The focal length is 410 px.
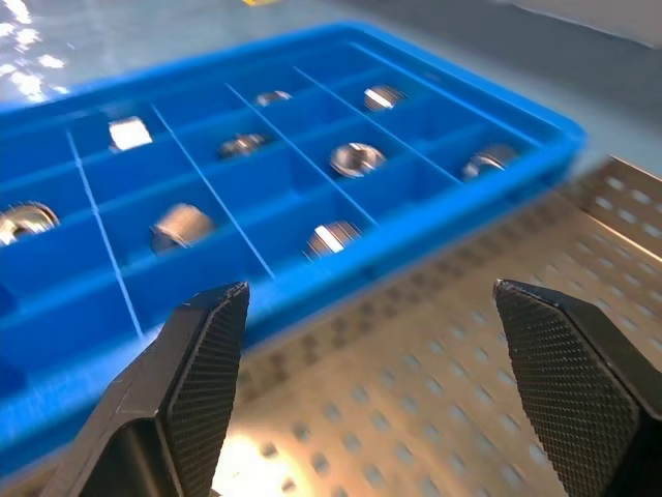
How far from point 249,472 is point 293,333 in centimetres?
5.7

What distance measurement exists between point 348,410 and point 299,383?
2.4 centimetres

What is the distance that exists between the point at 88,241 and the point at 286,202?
0.378 ft

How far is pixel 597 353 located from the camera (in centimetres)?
6.7

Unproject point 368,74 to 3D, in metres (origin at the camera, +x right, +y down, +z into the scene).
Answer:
(0.036, -0.131, 0.317)

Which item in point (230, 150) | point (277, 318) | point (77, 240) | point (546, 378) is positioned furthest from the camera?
point (230, 150)

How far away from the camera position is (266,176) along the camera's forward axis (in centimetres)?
25.6

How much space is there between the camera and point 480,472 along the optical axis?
161 mm

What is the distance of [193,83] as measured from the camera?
28.8cm

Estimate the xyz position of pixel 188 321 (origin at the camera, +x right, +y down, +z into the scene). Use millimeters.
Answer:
(-25, 14, 75)

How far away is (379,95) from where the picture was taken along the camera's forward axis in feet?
1.000

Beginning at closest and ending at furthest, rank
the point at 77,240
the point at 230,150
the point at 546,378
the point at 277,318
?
the point at 546,378 < the point at 277,318 < the point at 77,240 < the point at 230,150

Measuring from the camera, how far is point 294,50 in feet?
1.018

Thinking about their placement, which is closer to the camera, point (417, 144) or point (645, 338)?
point (645, 338)

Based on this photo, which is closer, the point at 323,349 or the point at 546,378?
the point at 546,378

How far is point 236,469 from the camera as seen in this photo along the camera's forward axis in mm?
162

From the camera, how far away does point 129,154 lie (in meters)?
0.243

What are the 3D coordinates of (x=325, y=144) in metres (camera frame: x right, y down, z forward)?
(0.002, -0.065, 0.267)

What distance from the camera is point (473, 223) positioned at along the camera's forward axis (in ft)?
0.710

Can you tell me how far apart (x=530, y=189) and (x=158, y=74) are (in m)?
0.249

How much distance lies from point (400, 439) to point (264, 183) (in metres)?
0.164

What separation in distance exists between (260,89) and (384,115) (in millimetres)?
102

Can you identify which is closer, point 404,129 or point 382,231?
point 382,231
